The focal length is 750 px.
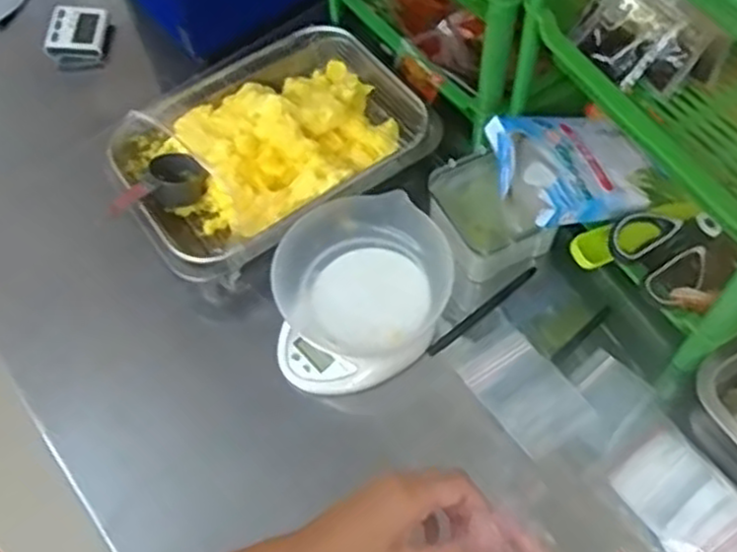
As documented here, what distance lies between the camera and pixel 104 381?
699mm

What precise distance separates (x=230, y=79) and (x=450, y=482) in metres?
0.52

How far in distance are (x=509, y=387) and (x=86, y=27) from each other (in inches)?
25.85

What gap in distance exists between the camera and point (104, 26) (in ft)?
3.03

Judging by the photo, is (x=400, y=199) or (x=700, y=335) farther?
(x=400, y=199)

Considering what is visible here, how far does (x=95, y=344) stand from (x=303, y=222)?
229 millimetres

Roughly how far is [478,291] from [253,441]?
263 mm

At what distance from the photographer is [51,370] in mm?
709

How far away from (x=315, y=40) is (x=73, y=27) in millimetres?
318

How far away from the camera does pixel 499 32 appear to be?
0.68m

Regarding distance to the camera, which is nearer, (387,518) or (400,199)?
(387,518)

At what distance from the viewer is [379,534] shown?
1.488ft

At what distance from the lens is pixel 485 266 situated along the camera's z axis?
28.83 inches

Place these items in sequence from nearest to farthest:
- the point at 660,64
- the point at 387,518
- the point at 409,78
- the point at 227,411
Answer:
the point at 387,518 → the point at 660,64 → the point at 227,411 → the point at 409,78

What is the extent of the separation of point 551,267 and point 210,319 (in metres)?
0.34

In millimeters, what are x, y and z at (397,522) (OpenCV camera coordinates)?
(17, 150, 455)

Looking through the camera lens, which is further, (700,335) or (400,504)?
(700,335)

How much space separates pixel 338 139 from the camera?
0.79m

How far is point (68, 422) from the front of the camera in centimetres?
68.2

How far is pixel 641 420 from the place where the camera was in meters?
0.65

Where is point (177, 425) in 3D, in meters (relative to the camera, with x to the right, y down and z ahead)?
(-0.174, 0.136, 0.681)

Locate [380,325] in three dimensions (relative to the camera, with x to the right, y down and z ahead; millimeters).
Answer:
(11, 45, 684)

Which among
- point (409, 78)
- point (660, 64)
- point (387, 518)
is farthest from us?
point (409, 78)
